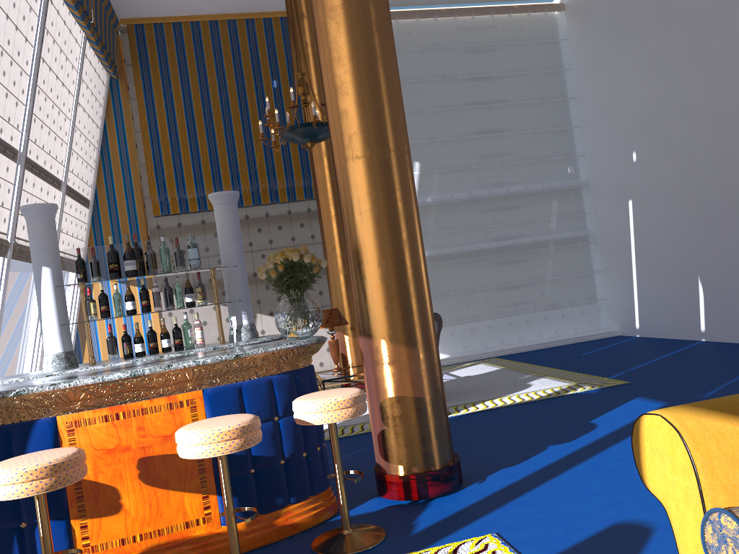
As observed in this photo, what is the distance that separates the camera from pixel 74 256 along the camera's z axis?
4430 millimetres

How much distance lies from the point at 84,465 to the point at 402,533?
63.5 inches

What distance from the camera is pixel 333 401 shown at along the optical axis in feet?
10.5

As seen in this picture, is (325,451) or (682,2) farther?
(682,2)

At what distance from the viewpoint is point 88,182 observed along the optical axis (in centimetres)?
915

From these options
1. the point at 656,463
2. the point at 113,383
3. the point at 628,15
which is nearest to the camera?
the point at 656,463

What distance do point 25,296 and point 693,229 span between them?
1053 inches

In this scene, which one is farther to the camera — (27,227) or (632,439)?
(27,227)

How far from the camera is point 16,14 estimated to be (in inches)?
237

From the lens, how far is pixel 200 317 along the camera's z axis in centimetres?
473

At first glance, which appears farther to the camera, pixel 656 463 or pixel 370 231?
pixel 370 231

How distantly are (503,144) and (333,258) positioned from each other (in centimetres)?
403

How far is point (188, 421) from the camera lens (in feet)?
11.0

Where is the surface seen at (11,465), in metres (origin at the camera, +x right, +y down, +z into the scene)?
(-1.53, 0.75, 2.64)

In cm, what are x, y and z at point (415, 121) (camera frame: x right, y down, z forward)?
(52, -263, 1039)

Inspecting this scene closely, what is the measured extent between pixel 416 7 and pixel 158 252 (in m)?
33.3

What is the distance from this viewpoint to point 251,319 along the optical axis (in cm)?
486

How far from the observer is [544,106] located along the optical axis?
10865 mm

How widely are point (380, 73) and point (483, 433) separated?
3.00 meters

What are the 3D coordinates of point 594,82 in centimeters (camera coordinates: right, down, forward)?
(344, -328, 1043)

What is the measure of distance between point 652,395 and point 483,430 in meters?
1.66

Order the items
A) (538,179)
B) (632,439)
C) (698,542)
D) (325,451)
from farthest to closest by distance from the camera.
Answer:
(538,179) > (325,451) > (632,439) > (698,542)

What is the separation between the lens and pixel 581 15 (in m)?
10.5
